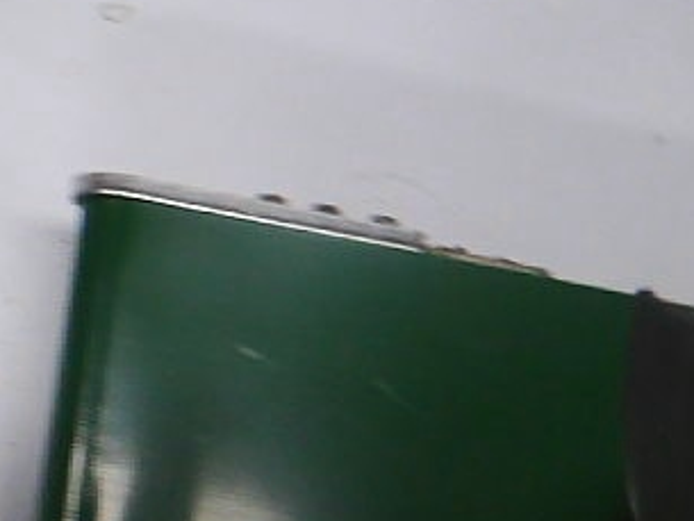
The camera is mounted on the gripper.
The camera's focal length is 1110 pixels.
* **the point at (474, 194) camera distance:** 0.352 m.
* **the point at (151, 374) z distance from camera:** 0.242 m.
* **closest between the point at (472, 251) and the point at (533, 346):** The point at (533, 346).
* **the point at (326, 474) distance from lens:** 0.251 m.
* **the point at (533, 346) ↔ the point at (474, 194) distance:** 0.089 m.
